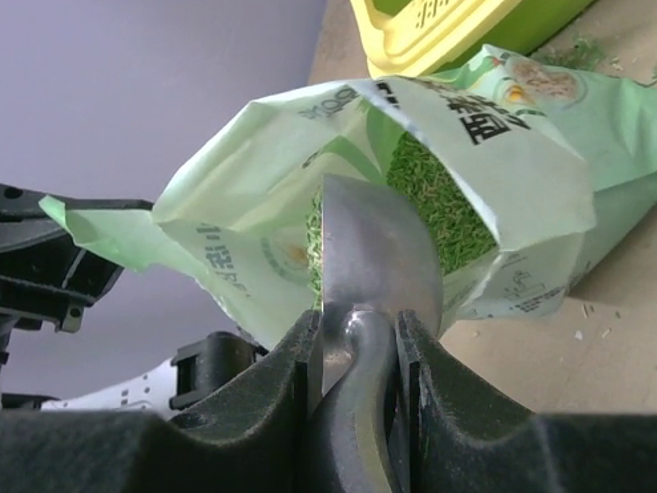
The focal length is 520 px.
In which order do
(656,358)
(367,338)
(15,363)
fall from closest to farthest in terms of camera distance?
(367,338) → (656,358) → (15,363)

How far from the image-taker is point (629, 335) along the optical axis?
28.4cm

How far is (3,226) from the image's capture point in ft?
0.946

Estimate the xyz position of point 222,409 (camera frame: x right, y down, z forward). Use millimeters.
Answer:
(-17, 26, 83)

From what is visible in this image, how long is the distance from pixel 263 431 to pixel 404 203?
12.5cm

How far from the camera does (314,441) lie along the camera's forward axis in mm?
91

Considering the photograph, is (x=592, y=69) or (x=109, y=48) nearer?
(x=592, y=69)

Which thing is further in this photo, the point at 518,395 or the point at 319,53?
the point at 319,53

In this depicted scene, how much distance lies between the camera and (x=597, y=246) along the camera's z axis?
28.6 cm

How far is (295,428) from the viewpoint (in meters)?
0.089

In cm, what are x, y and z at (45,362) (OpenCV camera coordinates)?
(-39.7, 16.3, 75.0)

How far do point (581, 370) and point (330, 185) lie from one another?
226 mm

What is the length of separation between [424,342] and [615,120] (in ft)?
0.722

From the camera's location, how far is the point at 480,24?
33.2 centimetres

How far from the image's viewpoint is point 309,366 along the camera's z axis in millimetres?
110

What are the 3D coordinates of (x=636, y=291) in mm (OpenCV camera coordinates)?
(177, 26, 286)

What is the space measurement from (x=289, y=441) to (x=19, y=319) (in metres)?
0.341

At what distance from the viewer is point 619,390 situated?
284 mm

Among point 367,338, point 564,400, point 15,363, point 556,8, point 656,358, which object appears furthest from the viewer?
point 15,363

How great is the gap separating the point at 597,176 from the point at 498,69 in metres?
0.077

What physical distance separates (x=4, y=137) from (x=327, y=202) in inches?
27.32

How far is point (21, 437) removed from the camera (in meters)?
0.035

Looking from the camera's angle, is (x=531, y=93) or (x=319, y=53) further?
(x=319, y=53)
